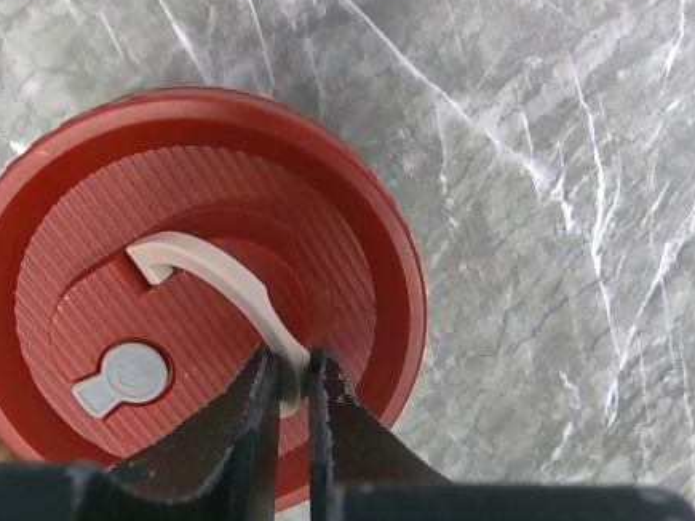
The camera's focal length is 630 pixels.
Is the spot at pixel 8,258 further back in the scene than the spot at pixel 604,440? Answer yes or no.

No.

Which is closer to where the photo was taken from, the spot at pixel 547,302 or the spot at pixel 258,109? Reply in plain English.

Of the spot at pixel 547,302 and the spot at pixel 258,109, the camera is closer to the spot at pixel 258,109.

Along the viewing direction, how far away is the spot at pixel 318,309? Reply in plain English.

Seen from the camera, the spot at pixel 318,309 lies at a depth of 170 mm.

Is the spot at pixel 376,328 less than 400 mm away from where the picture was taken? Answer yes or no.

Yes.

Tell me how far into the scene the spot at pixel 361,29 sits, measured from the camera. Reply in plain English.

The spot at pixel 361,29 lies at roughly 212 mm from the camera.

